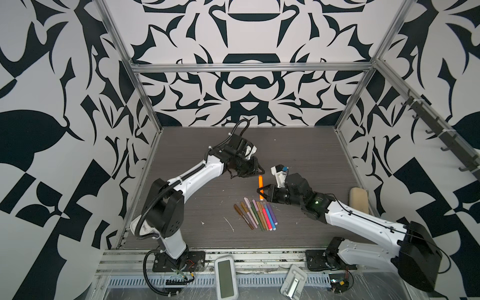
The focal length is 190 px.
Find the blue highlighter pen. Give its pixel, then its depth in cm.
(274, 228), 82.4 cm
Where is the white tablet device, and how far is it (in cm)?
(226, 274), 68.7 cm
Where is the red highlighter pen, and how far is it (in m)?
(263, 207), 0.882 m
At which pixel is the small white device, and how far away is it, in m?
(293, 285), 0.683 m
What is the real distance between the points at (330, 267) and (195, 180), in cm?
63.2
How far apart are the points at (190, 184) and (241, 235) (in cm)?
44.6
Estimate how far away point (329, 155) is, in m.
1.12
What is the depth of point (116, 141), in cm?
86.7
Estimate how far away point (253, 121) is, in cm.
123.7
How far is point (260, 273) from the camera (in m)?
0.73
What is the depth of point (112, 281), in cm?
71.2
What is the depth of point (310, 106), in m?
1.16
